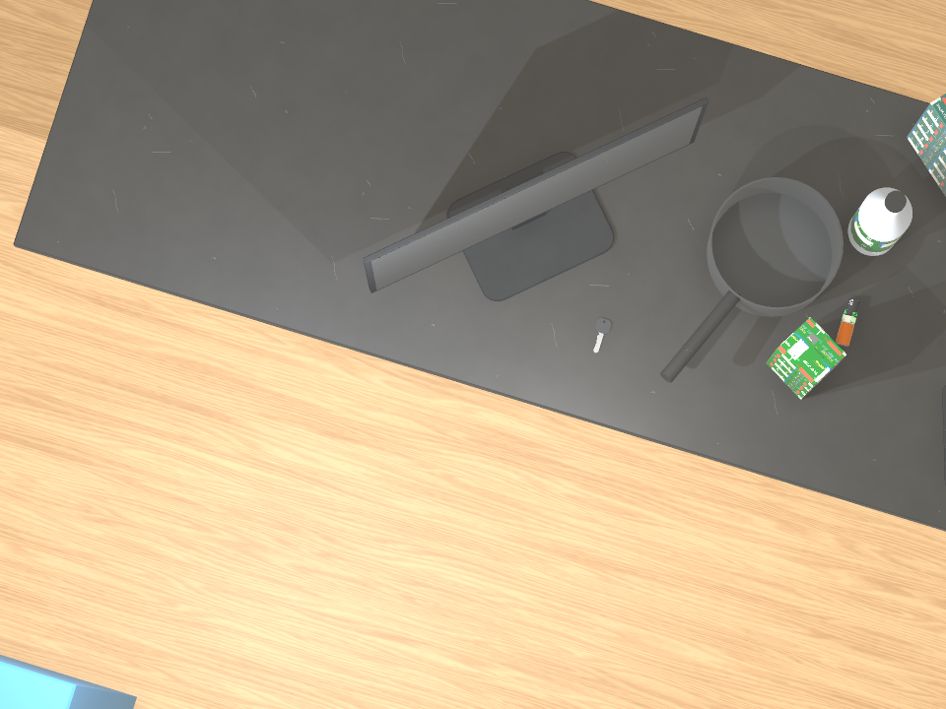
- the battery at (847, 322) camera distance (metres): 5.44
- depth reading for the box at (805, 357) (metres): 5.25
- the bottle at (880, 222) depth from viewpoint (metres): 5.25
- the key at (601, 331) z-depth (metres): 5.45
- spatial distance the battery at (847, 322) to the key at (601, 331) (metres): 0.37
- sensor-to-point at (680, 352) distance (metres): 5.32
